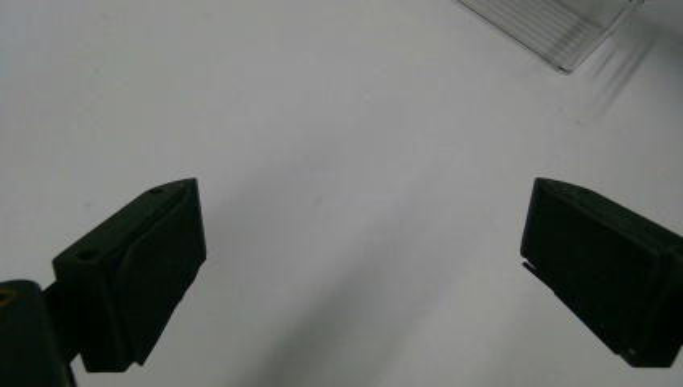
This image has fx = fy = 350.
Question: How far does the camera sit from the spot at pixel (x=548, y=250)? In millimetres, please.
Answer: 85

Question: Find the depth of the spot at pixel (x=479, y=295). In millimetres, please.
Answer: 177

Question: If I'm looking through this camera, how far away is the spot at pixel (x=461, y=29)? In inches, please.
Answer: 11.2

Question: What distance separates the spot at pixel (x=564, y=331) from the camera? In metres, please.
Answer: 0.175

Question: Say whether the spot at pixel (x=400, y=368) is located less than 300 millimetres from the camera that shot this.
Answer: Yes.

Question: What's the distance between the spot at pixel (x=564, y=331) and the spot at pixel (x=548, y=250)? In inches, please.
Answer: 4.8

